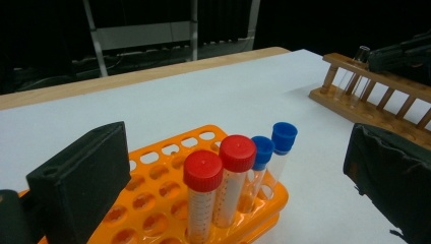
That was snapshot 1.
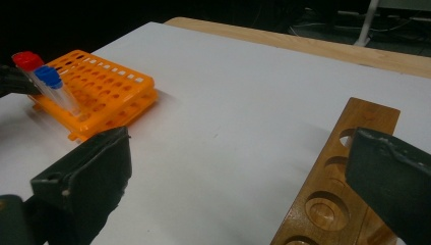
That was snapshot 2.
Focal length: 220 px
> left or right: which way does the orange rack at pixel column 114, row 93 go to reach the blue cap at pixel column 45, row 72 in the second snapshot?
left
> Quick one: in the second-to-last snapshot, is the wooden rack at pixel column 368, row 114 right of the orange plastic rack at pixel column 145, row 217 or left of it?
right
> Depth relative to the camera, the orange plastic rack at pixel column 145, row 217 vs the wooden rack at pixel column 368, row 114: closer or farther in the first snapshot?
closer
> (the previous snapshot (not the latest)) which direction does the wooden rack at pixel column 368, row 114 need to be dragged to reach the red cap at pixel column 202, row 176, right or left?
left
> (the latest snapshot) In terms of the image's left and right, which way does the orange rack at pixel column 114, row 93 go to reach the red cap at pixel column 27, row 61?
left
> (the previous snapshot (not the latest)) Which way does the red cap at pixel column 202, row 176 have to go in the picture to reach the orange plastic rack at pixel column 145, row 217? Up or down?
down
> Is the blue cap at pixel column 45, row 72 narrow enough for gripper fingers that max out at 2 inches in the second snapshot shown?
yep
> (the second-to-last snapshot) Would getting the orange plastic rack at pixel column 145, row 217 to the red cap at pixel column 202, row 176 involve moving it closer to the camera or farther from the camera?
closer
